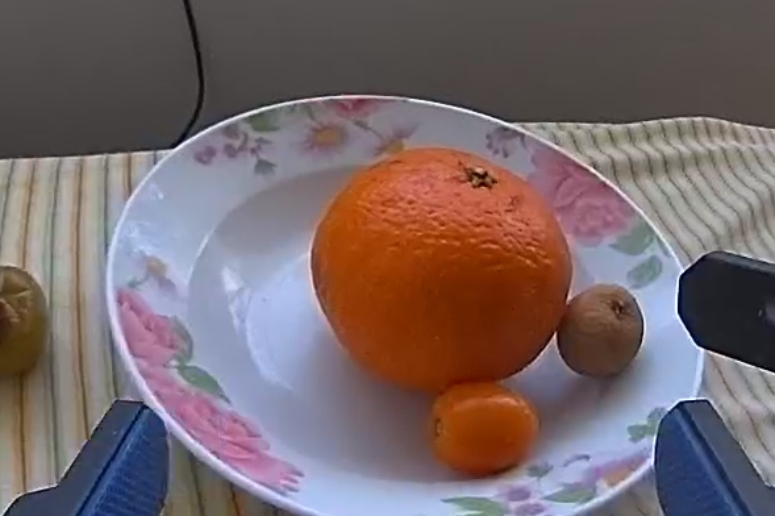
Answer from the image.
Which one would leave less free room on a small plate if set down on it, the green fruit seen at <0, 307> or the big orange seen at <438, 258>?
the big orange

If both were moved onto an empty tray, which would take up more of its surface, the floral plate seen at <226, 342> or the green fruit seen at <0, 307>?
the floral plate

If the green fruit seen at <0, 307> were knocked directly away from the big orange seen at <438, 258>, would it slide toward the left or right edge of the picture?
left

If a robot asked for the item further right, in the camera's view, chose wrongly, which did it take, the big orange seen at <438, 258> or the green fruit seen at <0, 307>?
the green fruit

